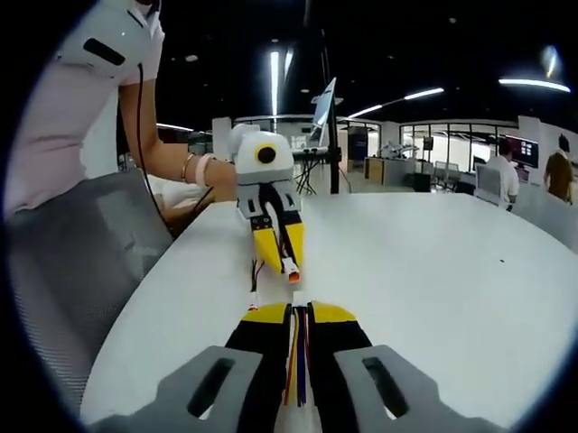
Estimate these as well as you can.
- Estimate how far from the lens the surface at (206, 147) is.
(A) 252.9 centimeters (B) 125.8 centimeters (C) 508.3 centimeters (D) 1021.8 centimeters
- (C)
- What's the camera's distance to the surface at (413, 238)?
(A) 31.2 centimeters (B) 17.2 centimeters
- (A)
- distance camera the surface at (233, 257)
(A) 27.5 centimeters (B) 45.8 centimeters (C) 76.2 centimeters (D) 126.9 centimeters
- (A)
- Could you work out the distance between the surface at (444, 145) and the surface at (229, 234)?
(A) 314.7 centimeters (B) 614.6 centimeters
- (B)
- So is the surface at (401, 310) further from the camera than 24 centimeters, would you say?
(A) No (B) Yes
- (A)
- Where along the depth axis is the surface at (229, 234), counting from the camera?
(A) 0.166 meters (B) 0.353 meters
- (B)
